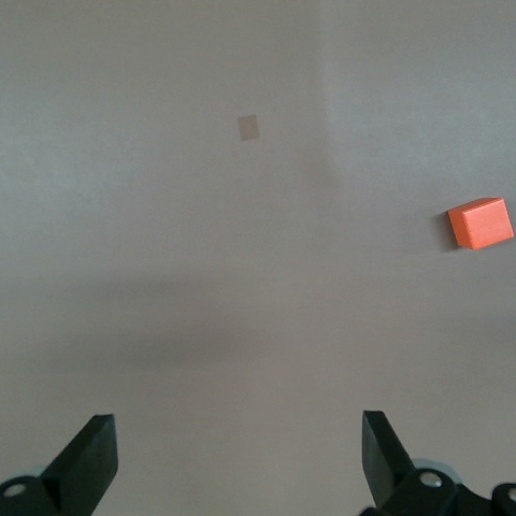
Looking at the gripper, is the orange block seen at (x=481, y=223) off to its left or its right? right
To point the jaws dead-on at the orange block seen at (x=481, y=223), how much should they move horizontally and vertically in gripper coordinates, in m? right by 0.258, then up by 0.080
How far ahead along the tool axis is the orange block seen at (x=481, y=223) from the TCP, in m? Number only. 0.326
